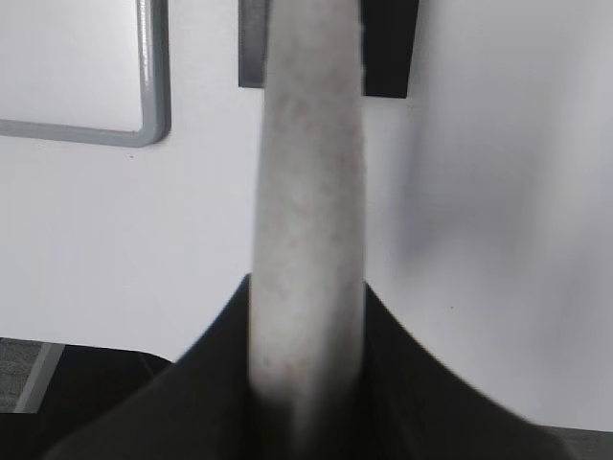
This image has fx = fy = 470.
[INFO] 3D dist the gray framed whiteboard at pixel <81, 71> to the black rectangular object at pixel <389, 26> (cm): 14.3
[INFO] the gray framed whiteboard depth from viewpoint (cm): 22.2
